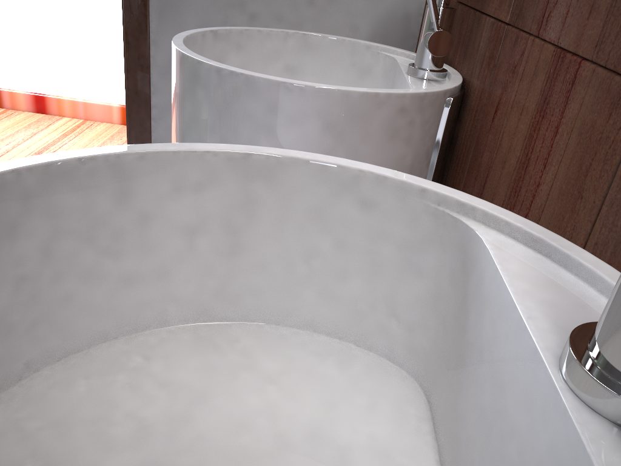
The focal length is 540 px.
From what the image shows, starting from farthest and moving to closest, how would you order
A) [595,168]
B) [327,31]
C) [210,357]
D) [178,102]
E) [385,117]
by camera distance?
[327,31] > [178,102] > [385,117] > [210,357] > [595,168]

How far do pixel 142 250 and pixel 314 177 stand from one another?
0.14 metres

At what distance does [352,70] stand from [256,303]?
63 centimetres

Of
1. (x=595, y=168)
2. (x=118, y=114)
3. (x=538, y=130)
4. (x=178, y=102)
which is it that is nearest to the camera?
(x=595, y=168)

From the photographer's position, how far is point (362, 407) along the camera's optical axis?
393 mm

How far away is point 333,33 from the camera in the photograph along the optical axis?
1.21 m

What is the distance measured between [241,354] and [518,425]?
0.75ft

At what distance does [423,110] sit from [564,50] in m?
0.22

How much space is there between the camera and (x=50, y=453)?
0.33 m

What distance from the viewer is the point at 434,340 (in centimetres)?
40

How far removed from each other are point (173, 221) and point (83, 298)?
84mm

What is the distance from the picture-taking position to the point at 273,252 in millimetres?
430

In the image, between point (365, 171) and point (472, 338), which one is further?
point (365, 171)

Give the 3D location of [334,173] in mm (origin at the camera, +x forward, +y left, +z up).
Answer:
(393, -18, 43)

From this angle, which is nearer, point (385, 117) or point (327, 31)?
point (385, 117)

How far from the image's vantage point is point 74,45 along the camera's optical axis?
2.80 meters

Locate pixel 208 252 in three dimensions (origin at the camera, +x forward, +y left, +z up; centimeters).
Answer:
(42, 8, -1)

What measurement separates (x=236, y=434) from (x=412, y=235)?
0.60 ft

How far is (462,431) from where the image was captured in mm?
326

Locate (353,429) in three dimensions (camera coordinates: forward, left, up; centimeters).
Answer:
(37, -3, -14)

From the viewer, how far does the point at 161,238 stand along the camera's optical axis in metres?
0.40

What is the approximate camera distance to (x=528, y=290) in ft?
0.94

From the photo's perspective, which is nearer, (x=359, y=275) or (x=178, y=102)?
(x=359, y=275)
